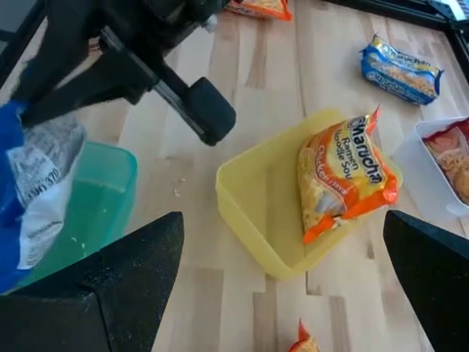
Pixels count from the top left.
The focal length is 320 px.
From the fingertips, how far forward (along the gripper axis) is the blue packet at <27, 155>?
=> ~72 millimeters
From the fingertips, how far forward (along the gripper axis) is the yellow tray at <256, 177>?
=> ~265 millimeters
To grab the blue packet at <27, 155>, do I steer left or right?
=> Left
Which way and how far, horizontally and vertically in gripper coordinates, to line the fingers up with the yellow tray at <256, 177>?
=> Left by 17 millimeters / down by 83 millimeters
